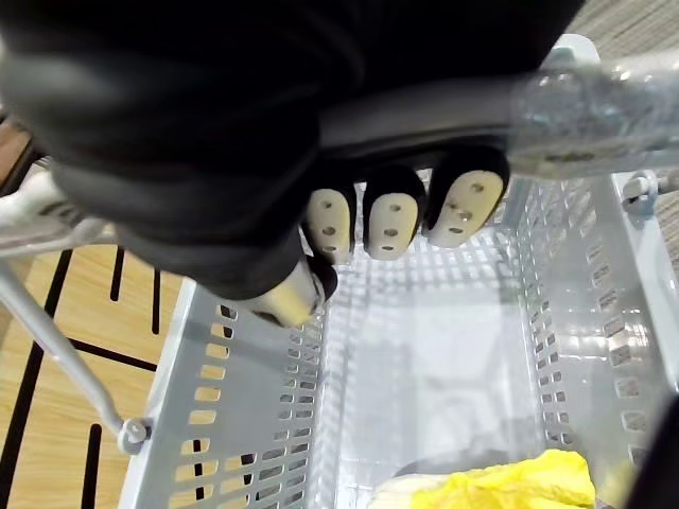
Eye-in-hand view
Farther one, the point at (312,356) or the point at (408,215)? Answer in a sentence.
The point at (312,356) is further away.
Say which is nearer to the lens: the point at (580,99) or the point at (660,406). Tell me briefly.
The point at (580,99), it seems.
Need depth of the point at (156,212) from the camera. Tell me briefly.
5.4 centimetres or so.
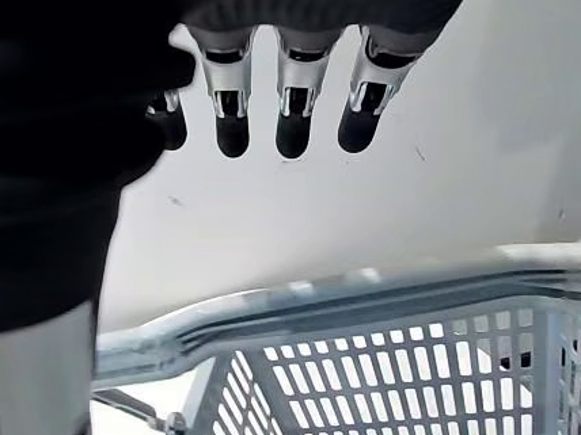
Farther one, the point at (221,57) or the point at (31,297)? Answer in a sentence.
The point at (221,57) is further away.
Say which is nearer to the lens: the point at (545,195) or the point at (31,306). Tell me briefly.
The point at (31,306), it seems.
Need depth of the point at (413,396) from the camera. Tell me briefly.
35.0 centimetres or so.
